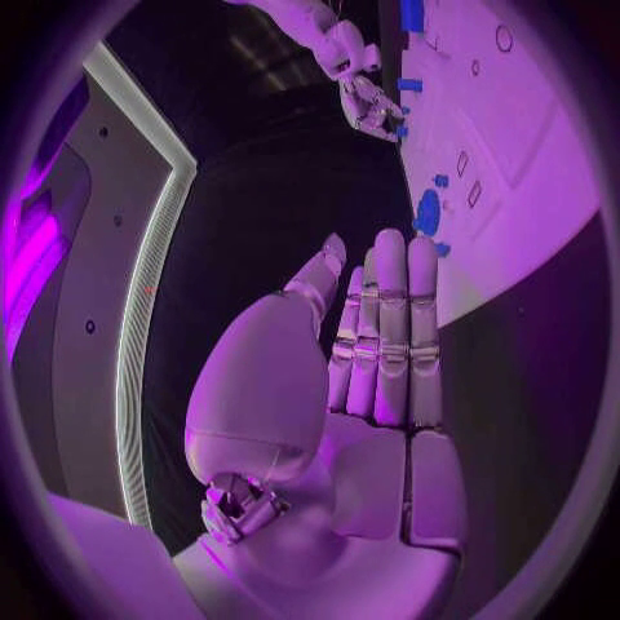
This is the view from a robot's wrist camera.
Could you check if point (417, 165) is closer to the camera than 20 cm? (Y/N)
N.
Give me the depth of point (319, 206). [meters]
0.713 m.
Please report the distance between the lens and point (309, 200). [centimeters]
71.4 cm.
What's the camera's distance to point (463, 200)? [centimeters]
15.1 cm.
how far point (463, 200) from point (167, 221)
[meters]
1.622 m.
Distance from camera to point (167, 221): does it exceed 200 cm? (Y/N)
N.
